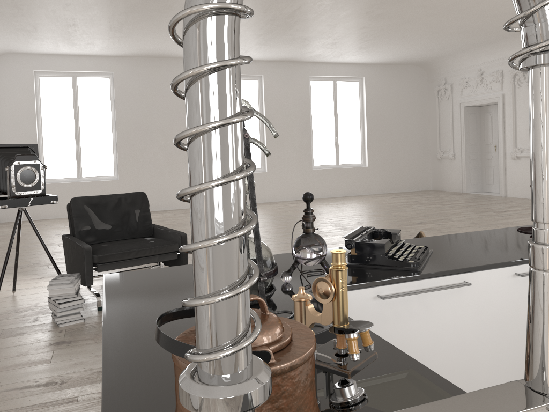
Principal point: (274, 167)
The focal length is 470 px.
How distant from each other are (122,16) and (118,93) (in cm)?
353

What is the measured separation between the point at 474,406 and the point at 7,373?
3.54m

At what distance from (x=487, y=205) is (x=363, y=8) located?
521 cm

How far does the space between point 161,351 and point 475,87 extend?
521 inches

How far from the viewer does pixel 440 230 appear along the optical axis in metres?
7.54

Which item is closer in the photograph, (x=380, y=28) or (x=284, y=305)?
(x=284, y=305)

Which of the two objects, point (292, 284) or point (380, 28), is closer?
point (292, 284)

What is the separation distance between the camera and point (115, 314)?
137 cm

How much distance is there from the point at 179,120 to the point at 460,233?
406 inches

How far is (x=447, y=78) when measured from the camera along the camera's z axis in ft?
45.3

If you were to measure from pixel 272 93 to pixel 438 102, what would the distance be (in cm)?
515

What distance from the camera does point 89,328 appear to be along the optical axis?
12.3ft

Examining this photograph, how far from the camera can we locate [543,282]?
0.70 feet

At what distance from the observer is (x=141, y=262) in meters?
4.37

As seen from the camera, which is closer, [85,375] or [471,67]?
[85,375]

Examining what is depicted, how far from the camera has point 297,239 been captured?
1.62 meters

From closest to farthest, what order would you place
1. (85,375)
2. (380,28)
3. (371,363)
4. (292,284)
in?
1. (371,363)
2. (292,284)
3. (85,375)
4. (380,28)

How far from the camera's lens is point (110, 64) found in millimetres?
11466

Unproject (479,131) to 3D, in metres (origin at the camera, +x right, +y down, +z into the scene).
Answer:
(5.79, -1.04, 13.41)

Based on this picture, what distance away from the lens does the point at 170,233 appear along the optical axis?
481 cm

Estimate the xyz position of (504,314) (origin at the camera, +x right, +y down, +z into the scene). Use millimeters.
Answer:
(880, 558, 1812)

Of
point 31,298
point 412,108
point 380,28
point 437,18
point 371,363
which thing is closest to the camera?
point 371,363

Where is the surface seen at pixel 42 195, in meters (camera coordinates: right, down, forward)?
(-2.17, 0.26, 4.43)
